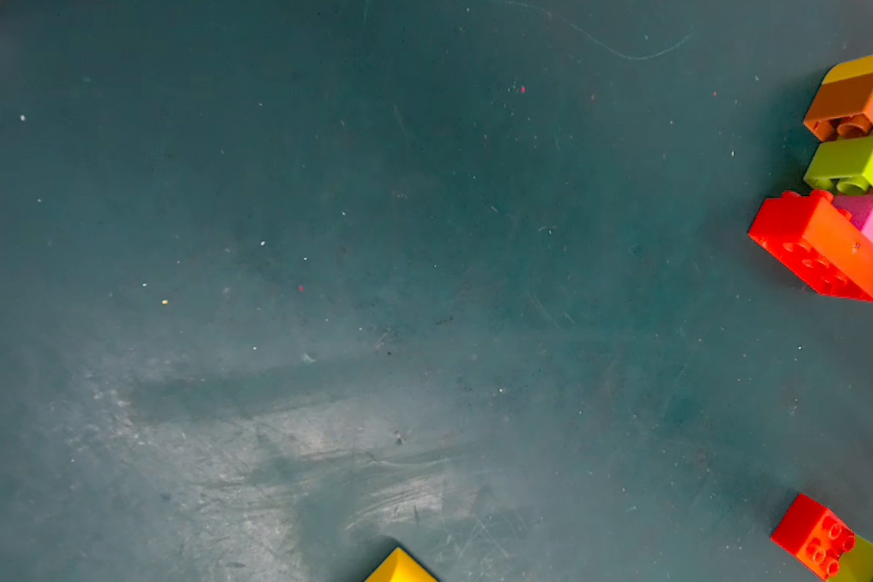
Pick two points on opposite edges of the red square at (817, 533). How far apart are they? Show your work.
Actual size ≈ 3.1 cm
Edges: (798, 559), (833, 513)
Apparent size = sqrt((833 - 798)^2 + (559 - 513)^2) = 58 px
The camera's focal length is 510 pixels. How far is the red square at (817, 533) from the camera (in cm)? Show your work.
Distance = focal length * actual size / apparent size = 510 * 3.1 / 58 = 27.3 cm
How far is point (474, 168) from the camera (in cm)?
20.2
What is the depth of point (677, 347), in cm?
24.9
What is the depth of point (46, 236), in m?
0.163
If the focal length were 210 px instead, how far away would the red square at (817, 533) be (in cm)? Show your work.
Distance = focal length * actual size / apparent size = 210 * 3.1 / 58 = 11.2 cm
